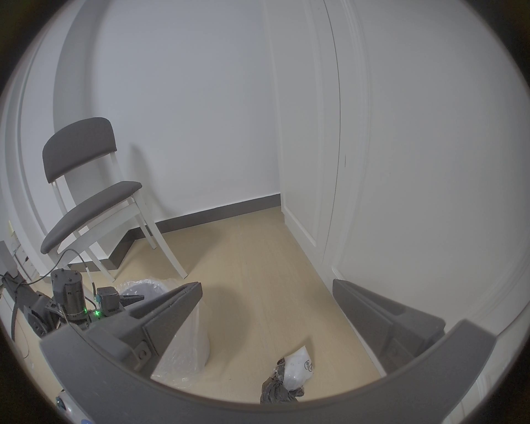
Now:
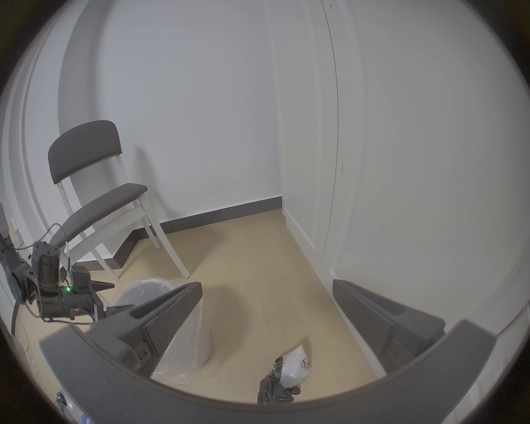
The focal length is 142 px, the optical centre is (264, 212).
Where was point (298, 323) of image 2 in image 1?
[299, 324]
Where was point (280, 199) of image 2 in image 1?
[278, 196]
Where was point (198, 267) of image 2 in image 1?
[196, 266]
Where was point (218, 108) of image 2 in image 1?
[215, 104]
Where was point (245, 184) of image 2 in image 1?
[242, 181]
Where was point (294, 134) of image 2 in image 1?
[294, 128]
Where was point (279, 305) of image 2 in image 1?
[279, 305]
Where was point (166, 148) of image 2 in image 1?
[162, 145]
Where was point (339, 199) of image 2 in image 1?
[342, 194]
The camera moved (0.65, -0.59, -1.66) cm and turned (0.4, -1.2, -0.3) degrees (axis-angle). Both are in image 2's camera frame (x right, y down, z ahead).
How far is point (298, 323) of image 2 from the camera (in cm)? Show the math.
Match in image 1: (299, 324)
Lens distortion: too large to triangulate
Estimated depth ≈ 38.2 cm
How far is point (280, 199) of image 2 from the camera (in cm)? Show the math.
Match in image 1: (278, 196)
Lens distortion: small
With the camera's turn undone = (278, 196) rotated by (-0.4, 1.2, 0.3) degrees = (281, 197)
Parallax in y = 197 − 199 = -2 px, too small to triangulate
Estimated depth ≈ 97.4 cm
